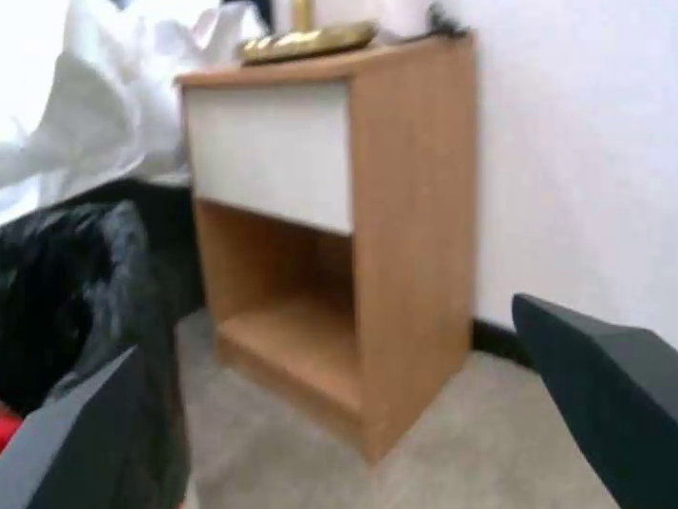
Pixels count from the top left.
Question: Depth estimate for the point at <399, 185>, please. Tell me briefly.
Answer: It's 635 mm away.

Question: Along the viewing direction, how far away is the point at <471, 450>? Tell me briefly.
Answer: Somewhere near 682 mm.

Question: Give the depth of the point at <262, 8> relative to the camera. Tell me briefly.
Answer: Around 1007 mm.

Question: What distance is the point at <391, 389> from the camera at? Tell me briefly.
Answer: 678 mm from the camera.

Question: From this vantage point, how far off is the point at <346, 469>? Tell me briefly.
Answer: Somewhere near 672 mm.

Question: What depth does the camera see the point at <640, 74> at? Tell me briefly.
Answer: That's 629 mm.

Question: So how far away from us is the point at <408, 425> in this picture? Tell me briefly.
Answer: It's about 724 mm away.

